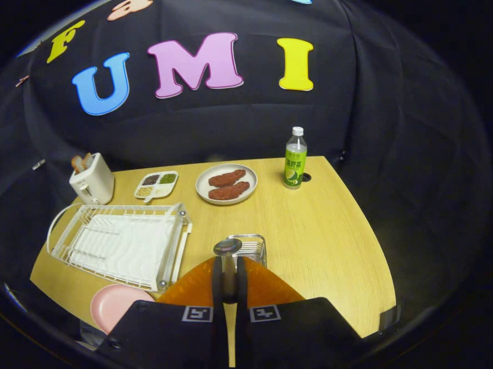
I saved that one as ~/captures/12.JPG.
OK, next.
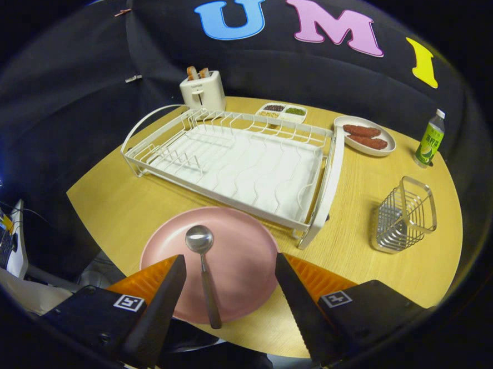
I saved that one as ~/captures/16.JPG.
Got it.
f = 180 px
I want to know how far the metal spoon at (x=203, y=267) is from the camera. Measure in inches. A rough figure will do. 8
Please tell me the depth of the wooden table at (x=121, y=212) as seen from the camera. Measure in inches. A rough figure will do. 13
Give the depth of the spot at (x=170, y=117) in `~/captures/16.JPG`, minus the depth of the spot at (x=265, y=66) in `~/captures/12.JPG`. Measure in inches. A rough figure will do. 4
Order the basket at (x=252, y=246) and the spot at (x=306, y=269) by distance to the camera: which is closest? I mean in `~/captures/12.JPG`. spot at (x=306, y=269)
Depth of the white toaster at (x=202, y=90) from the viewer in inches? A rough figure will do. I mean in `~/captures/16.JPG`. 18
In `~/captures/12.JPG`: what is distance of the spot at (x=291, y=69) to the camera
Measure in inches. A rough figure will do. 23
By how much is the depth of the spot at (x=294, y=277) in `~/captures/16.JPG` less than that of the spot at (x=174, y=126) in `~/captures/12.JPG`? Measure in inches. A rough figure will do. 23
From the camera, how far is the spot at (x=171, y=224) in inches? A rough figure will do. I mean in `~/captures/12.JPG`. 17
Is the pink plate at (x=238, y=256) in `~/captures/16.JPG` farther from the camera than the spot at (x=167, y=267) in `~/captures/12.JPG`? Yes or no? no
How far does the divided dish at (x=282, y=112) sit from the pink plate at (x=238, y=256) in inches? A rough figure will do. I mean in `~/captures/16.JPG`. 20
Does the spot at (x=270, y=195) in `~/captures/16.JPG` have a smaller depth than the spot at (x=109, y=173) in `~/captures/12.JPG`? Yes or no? yes
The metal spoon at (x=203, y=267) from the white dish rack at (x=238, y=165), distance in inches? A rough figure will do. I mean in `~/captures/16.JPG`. 10
